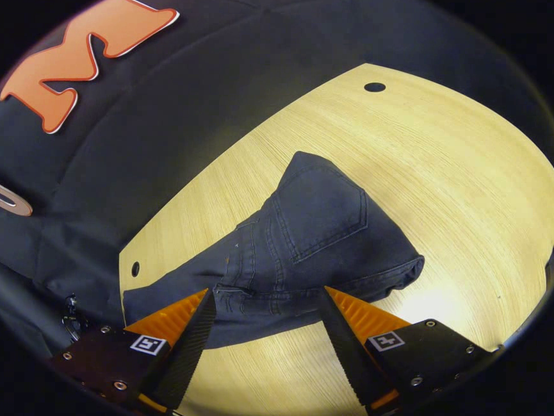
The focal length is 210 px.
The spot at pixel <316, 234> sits 0.218 m from the camera.
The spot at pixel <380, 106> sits 0.344 m from the camera.
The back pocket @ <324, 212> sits 0.224 m from the camera.
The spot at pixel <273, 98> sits 0.439 m from the camera.
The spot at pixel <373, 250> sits 0.187 m from the camera.
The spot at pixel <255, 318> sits 0.239 m from the camera.
